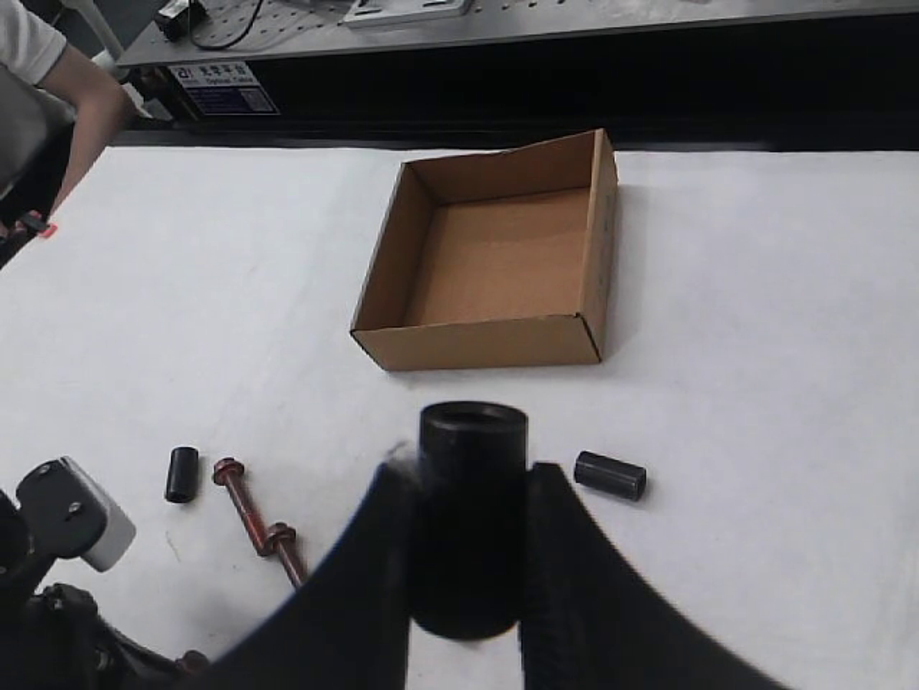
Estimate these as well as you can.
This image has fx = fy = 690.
Measured from the camera, the black sleeve is 10.5cm away.
The distance from the camera to the open cardboard box comes out to 40.3cm.
The open cardboard box has a width of 15.7cm.
